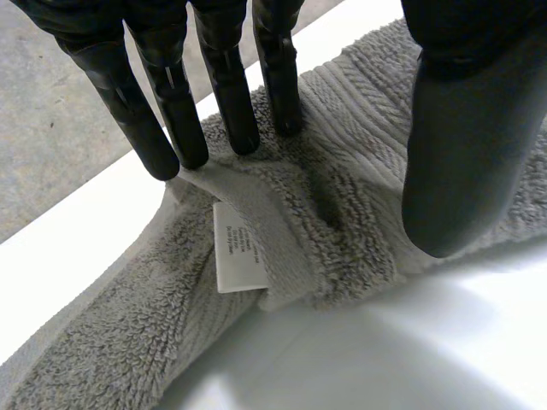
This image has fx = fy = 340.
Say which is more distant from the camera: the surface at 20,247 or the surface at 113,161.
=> the surface at 113,161
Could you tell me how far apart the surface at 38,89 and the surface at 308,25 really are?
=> 51.9cm
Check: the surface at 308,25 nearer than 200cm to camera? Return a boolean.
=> true
